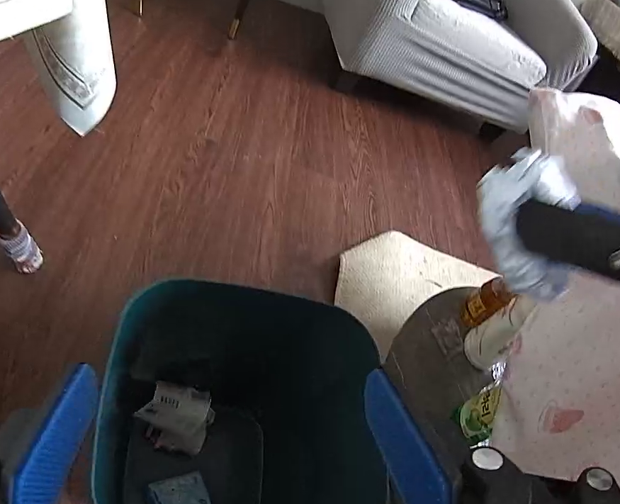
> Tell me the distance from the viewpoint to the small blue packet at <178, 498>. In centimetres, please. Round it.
That's 46 centimetres.
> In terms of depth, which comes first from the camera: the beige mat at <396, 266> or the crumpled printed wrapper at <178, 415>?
The nearer one is the crumpled printed wrapper.
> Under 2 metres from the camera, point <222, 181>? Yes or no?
Yes.
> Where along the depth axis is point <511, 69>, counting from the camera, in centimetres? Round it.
It's about 107 centimetres away.
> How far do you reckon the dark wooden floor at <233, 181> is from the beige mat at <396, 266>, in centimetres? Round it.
That's roughly 36 centimetres.
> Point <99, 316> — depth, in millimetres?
585 millimetres.
